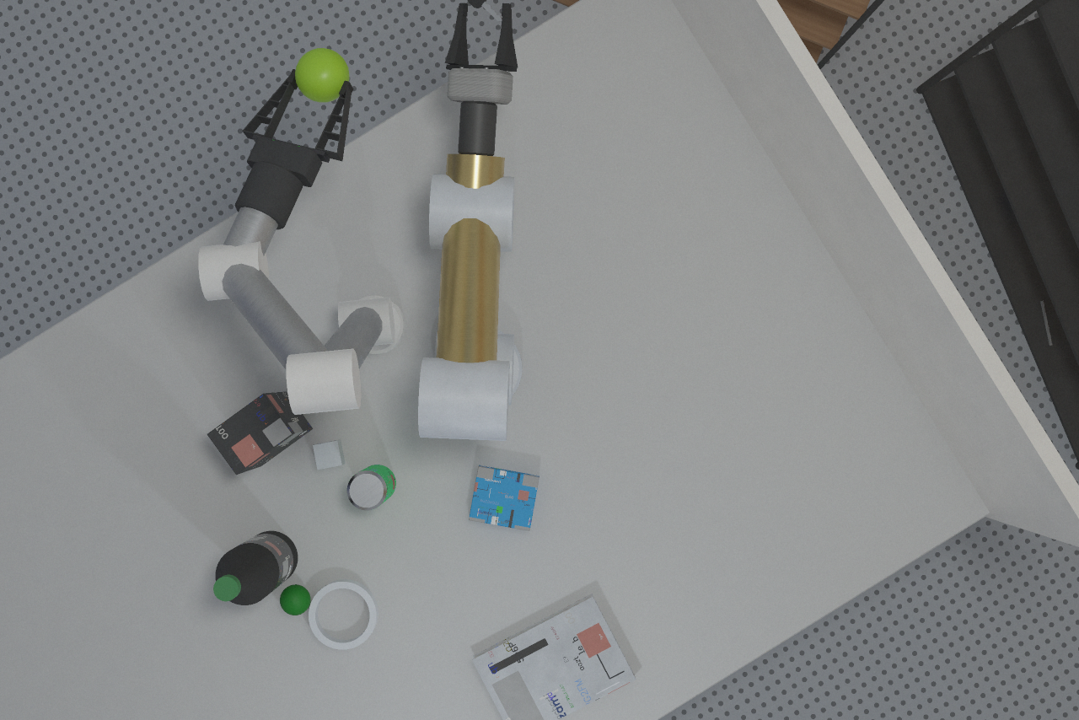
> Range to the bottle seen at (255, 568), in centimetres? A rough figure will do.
The estimated depth of the bottle seen at (255, 568) from the camera is 186 centimetres.
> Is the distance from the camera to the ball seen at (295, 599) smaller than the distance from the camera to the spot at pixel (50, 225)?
Yes.
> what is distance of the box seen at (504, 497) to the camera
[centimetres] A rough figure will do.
The box seen at (504, 497) has a depth from the camera of 206 centimetres.
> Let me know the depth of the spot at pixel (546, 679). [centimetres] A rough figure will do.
From the viewpoint of this photo, the spot at pixel (546, 679) is 205 centimetres away.
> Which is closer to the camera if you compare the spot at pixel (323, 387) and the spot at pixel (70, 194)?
Of the spot at pixel (323, 387) and the spot at pixel (70, 194), the shallower in depth is the spot at pixel (323, 387).
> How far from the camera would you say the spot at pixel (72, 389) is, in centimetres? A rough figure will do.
From the lens, the spot at pixel (72, 389) is about 208 centimetres away.
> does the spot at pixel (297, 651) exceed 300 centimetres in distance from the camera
No.
